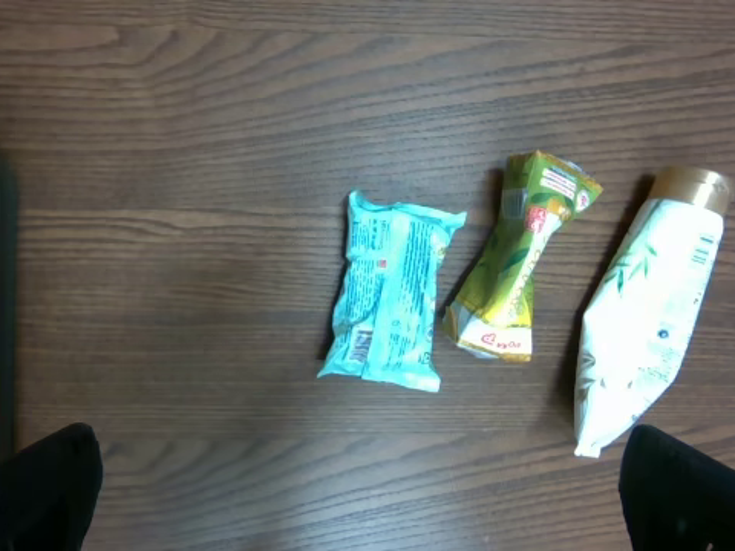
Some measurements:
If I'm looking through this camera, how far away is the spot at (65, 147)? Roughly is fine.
around 13 inches

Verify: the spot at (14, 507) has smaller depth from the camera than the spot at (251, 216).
yes

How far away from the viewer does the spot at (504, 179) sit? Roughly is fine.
around 13 inches

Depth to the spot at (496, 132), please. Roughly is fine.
around 14 inches

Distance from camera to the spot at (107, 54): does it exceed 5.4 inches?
yes

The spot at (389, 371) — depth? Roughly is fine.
around 13 inches

